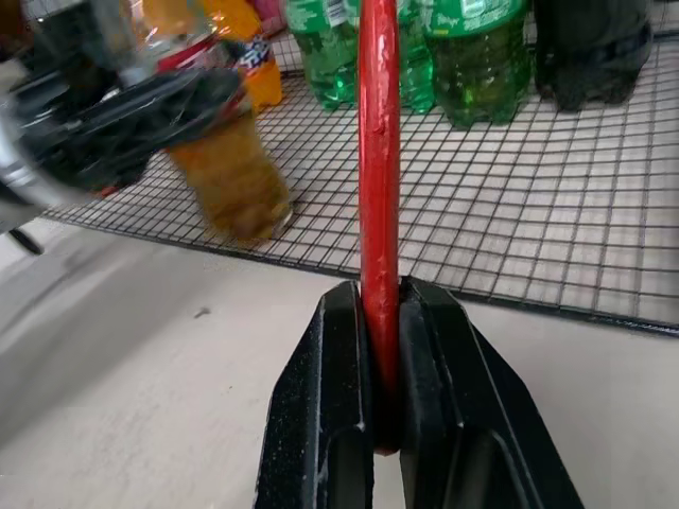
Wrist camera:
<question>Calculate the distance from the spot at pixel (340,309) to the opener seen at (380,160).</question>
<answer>0.027m</answer>
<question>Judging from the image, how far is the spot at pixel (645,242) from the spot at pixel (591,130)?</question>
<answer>0.099m</answer>
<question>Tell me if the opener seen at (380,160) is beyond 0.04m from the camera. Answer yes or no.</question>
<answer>Yes</answer>
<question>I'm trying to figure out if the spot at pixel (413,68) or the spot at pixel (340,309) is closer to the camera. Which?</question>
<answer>The spot at pixel (340,309)</answer>
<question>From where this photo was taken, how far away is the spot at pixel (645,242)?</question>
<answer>0.181m</answer>
